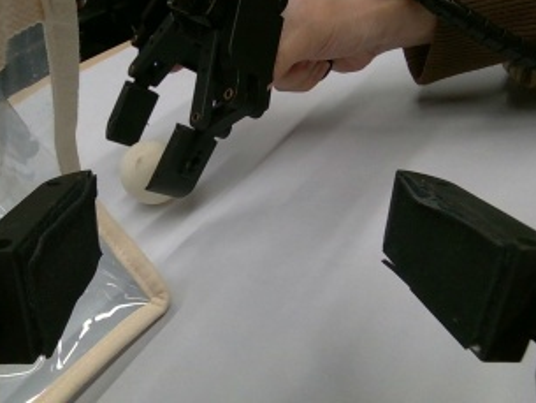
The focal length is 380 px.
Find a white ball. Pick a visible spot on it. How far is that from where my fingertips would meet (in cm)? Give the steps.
Where the fingertips would meet: at (250, 198), depth ≈ 11.2 cm
White ball: at (143, 157), depth ≈ 22.3 cm
Ahead = object depth - fingertip depth = 22.3 - 11.2 = 11.1 cm
Right of the fingertips ≈ -5.3 cm
Down from the fingertips ≈ -2.2 cm
Straight-line distance = √(ahead² + right² + down²) = √(11.1² + (-5.3)² + (-2.2)²) = 12.5 cm
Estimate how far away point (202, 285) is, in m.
0.19
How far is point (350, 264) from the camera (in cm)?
18.8
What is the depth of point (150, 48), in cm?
22.9
